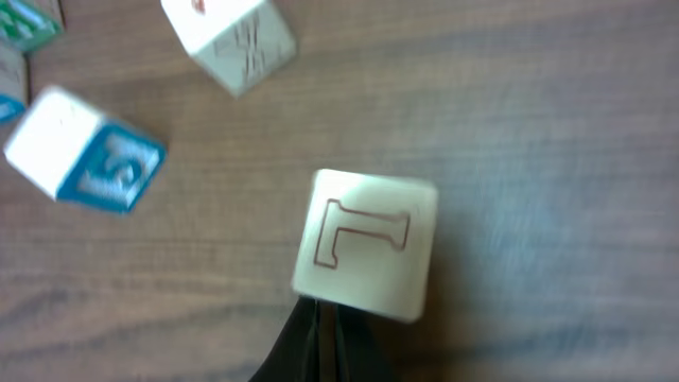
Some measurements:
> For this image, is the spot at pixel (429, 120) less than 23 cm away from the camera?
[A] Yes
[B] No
[A] Yes
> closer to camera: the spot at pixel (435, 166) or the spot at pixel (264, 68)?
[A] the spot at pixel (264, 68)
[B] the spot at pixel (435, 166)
[B] the spot at pixel (435, 166)
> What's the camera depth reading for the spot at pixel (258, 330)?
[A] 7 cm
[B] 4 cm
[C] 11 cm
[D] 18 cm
[C] 11 cm
